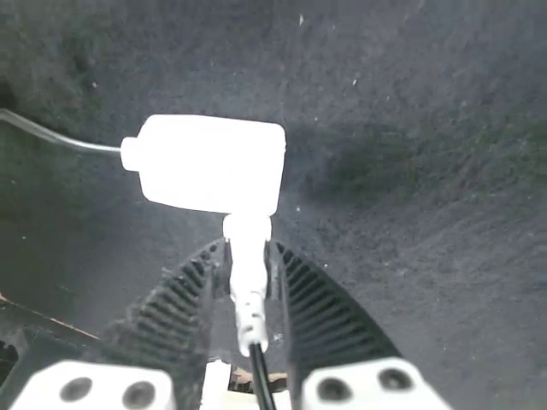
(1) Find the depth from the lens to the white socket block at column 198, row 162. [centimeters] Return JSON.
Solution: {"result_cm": 13.1}
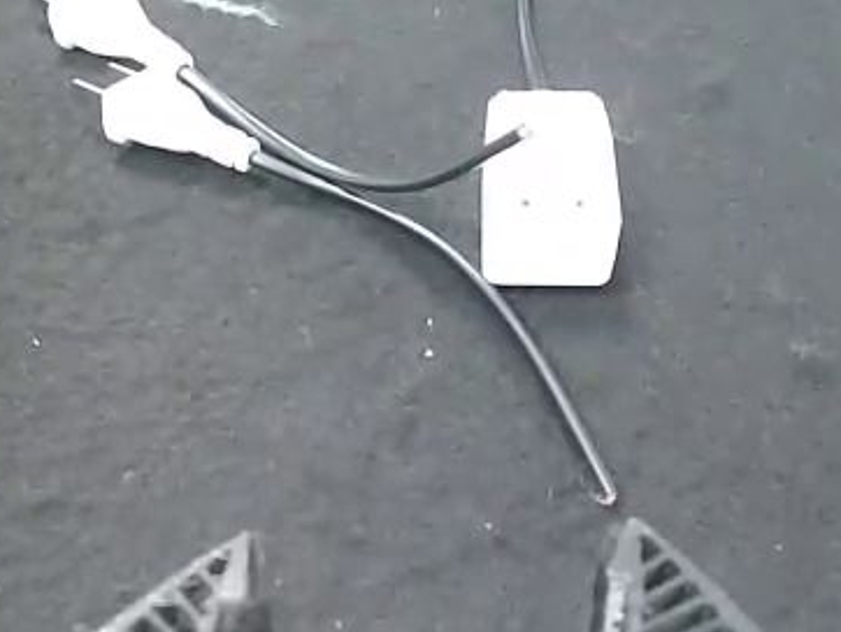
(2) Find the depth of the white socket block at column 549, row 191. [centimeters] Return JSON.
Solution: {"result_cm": 23.5}
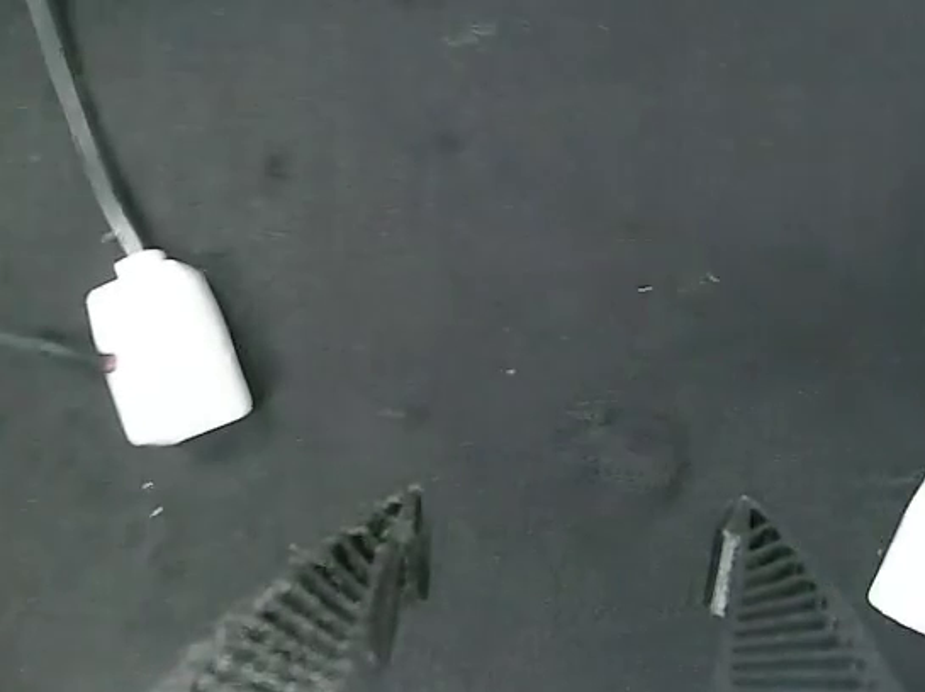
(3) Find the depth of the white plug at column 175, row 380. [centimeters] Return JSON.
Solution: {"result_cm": 22.1}
